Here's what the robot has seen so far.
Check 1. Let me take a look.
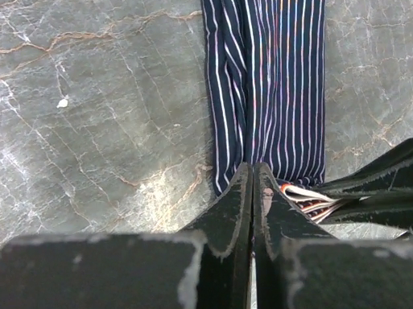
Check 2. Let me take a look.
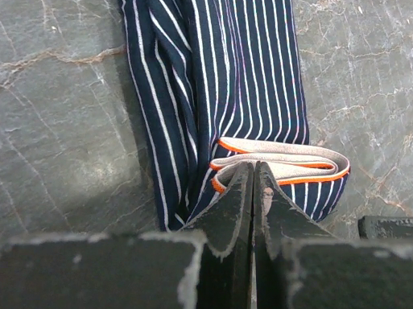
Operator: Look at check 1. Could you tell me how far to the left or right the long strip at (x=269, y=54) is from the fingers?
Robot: 0.011 metres to the right
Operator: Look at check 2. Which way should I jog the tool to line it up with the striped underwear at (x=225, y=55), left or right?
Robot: left
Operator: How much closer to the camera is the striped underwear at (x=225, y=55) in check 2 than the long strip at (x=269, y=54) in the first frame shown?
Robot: 0.073 metres
